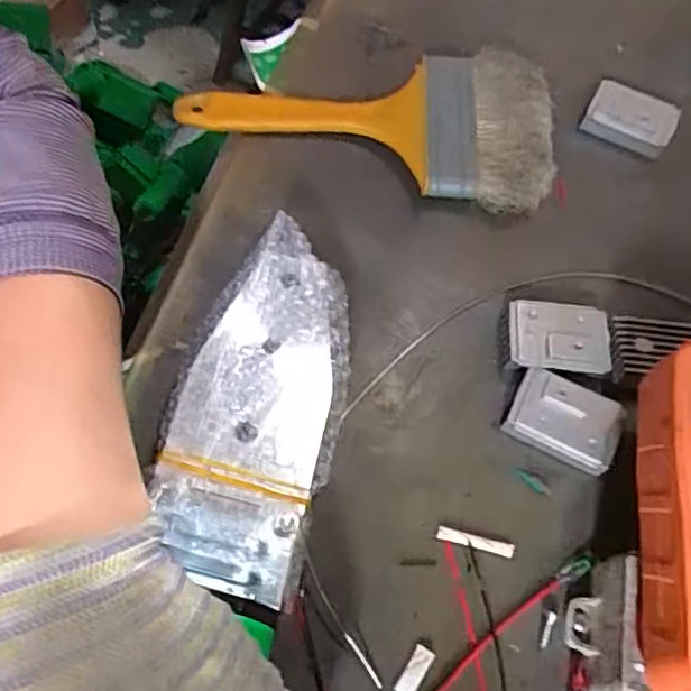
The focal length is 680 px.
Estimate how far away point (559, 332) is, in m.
0.310
